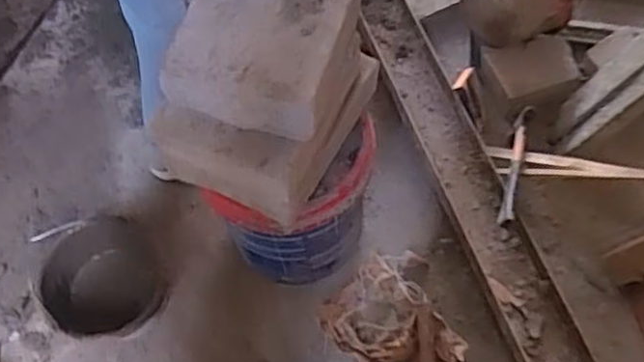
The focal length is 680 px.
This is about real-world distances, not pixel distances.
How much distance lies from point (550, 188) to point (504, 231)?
0.450ft

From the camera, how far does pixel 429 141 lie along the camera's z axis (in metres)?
1.50

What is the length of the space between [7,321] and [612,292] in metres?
1.21

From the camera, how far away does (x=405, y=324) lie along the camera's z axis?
4.324ft

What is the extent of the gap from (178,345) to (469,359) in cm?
57.3

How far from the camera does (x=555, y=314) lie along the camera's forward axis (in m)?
1.27

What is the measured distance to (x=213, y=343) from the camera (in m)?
1.36

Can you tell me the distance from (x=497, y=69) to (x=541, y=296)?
1.835ft

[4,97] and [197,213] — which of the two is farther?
[4,97]

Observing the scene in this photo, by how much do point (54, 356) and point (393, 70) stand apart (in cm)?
94.8

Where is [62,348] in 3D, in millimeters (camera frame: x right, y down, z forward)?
(-517, 333, 1368)

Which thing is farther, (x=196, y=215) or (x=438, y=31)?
(x=438, y=31)

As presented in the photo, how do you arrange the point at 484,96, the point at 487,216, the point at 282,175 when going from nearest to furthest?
1. the point at 282,175
2. the point at 487,216
3. the point at 484,96

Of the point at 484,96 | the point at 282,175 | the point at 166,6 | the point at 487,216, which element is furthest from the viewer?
the point at 484,96

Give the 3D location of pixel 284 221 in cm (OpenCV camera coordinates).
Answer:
(-5.8, 6.3, 106.2)

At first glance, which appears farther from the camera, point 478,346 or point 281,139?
point 478,346

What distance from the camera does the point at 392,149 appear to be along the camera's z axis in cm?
150.6

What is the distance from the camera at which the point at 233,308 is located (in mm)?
1394

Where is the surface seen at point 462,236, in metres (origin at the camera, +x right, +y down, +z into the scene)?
(0.288, 0.112, 1.391)

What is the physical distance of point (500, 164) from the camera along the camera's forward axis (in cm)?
142.4

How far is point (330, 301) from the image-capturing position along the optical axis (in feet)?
4.33

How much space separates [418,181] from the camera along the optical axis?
1.47 m

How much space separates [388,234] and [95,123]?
73.5 centimetres
